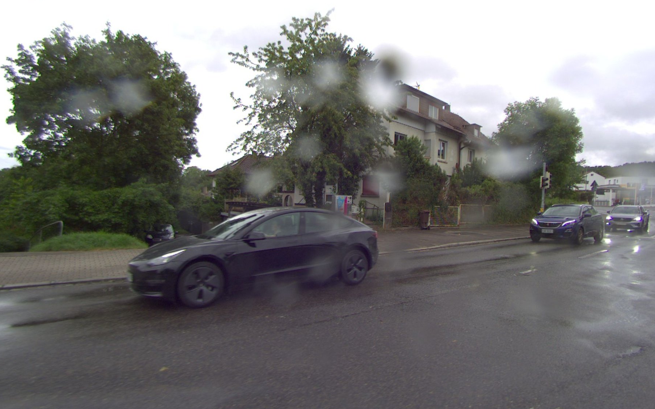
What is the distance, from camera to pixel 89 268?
758 cm

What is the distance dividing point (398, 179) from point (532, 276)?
1119 centimetres

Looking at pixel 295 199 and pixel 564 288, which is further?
pixel 295 199

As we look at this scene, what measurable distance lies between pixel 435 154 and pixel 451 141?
263 centimetres

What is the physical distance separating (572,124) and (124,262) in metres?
27.1

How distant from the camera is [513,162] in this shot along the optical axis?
83.6 feet

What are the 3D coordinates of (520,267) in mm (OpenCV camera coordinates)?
(4490, 1422, 8337)

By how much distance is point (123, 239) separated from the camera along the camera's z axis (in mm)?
11139

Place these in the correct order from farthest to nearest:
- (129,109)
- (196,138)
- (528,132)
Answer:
(196,138), (528,132), (129,109)

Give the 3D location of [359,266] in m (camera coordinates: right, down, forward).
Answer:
(0.62, 1.18, 7.05)

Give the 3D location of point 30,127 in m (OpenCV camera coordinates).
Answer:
(-15.87, -3.96, 19.20)

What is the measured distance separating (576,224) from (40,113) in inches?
991

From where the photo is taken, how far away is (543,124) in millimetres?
23333

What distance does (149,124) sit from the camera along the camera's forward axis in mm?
20089

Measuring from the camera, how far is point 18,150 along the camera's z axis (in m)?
18.5

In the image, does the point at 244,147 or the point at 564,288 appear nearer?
the point at 564,288

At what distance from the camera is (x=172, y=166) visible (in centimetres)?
2226

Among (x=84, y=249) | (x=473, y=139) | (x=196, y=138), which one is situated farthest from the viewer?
(x=196, y=138)

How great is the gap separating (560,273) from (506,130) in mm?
19930

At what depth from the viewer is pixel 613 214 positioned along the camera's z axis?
22.9 meters

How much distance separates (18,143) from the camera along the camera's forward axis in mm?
18700

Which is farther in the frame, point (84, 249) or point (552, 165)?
point (552, 165)

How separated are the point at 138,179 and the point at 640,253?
21.2m
